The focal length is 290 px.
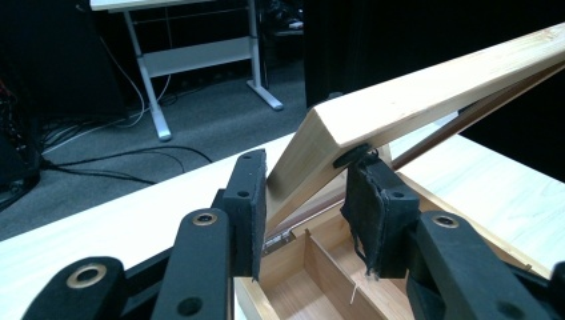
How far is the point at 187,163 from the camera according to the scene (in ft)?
5.036

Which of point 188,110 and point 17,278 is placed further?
point 188,110

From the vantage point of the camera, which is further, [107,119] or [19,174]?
[107,119]

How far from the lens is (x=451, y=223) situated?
70mm

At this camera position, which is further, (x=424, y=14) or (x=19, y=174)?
(x=19, y=174)

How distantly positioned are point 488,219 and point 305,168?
41.1 cm

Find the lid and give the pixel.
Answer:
[432, 94]

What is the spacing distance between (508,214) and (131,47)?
6.516ft

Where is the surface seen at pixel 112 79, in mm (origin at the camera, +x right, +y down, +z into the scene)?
(-942, -448, 1591)

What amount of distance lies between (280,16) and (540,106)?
172.7cm

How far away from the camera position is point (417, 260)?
2.80 inches

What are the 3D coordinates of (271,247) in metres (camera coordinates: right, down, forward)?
(-0.011, 0.084, 0.279)

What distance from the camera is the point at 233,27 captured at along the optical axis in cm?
196.2

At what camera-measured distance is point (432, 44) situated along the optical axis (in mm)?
1084

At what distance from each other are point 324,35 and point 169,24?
993mm

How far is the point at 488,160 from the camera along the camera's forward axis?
487 mm

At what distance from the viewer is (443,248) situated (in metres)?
0.061

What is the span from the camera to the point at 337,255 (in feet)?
1.123
